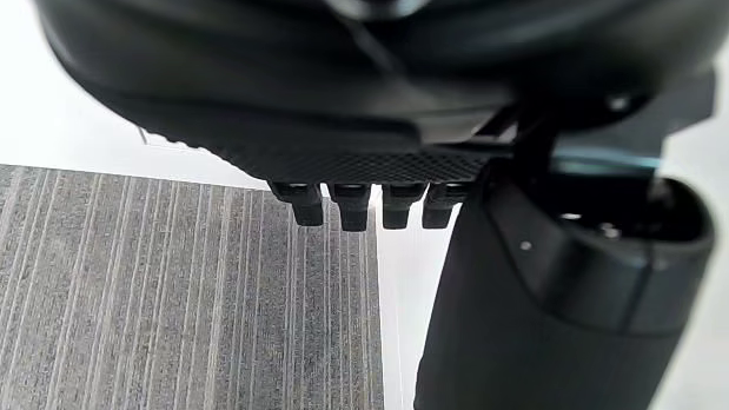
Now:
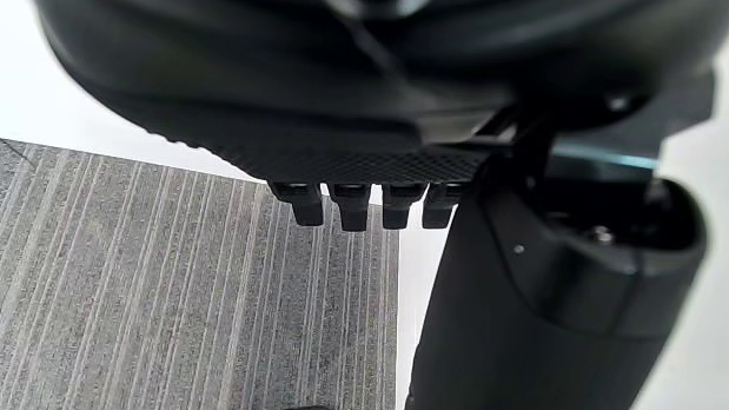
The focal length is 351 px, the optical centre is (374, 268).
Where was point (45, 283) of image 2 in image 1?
[10, 308]
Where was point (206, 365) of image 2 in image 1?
[187, 378]
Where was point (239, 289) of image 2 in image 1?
[215, 297]
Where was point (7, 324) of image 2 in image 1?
out of view
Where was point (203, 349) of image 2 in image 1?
[182, 362]
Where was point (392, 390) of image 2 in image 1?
[380, 386]
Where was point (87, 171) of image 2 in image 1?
[45, 187]
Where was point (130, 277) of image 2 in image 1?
[99, 294]
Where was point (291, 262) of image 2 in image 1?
[267, 265]
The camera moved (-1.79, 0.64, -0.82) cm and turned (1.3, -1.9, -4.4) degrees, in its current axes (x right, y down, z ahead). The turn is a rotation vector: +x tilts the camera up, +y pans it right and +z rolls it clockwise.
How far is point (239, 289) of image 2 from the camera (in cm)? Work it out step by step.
Match in image 1: (215, 297)
Lens distortion: small
Without the rotation = (215, 297) rotated by (-1.3, 1.9, 4.4) degrees = (227, 293)
Disparity in x = 227 - 239 = -12 px
Pixels from centre = 227 - 374 = -147 px
Depth = (focal length * move right - pixels from centre * move ahead) / disparity = (351 * (-1.79) - (-147) * (-0.82)) / (-12) = (-628.29 - 120.54) / (-12) = -748.83 / (-12) = 62.4 cm
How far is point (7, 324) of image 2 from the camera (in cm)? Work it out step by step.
Match in image 1: out of view, so can't triangulate
Depth: about 51.6 cm
